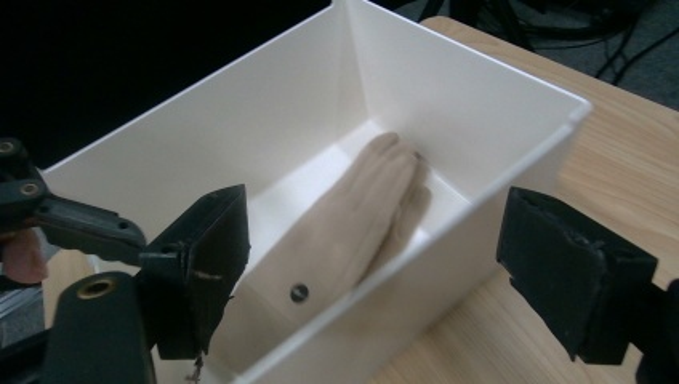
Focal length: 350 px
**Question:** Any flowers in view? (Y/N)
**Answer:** N

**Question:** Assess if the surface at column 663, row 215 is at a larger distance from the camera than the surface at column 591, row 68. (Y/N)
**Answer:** N

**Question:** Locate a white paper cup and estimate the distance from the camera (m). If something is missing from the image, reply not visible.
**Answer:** not visible

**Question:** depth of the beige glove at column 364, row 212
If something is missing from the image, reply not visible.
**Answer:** Depth: 0.284 m.

